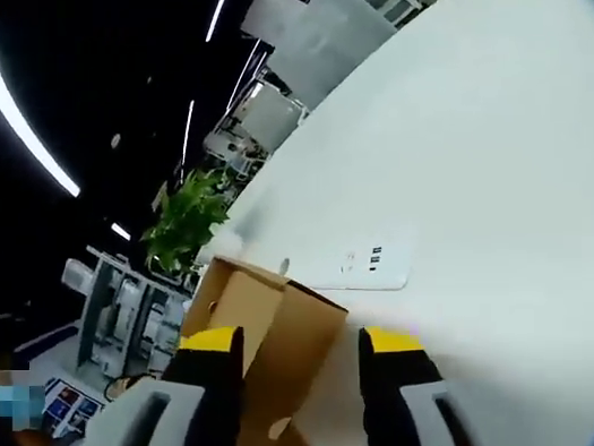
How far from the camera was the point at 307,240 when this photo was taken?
38.6cm

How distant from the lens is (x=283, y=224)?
0.525 metres

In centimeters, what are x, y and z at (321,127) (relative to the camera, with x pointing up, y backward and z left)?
(25.6, -60.2, -6.8)

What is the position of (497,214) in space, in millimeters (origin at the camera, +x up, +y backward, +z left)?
(6, -126, -143)

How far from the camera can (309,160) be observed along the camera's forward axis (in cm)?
56.7

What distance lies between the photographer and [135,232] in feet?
12.753

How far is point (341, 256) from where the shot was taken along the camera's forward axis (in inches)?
11.15

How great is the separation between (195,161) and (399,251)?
5.600 meters

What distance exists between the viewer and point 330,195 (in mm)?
381

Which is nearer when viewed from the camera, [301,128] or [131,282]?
[301,128]

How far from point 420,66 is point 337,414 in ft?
1.549

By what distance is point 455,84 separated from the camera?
20.3 cm

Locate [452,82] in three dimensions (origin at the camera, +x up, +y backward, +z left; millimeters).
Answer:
(173, -210, -193)

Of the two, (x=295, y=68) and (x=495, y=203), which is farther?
(x=295, y=68)

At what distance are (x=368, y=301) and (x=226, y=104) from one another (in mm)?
5601

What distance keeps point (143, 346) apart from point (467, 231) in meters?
3.240

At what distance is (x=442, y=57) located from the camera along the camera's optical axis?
0.236 metres

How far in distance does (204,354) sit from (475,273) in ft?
0.547

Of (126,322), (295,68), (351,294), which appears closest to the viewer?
(351,294)

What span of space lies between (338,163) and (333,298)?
243 millimetres

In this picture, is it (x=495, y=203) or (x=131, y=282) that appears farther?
(x=131, y=282)

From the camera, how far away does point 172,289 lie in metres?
2.022

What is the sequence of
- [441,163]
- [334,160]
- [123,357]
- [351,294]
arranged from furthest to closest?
[123,357] > [334,160] > [351,294] > [441,163]
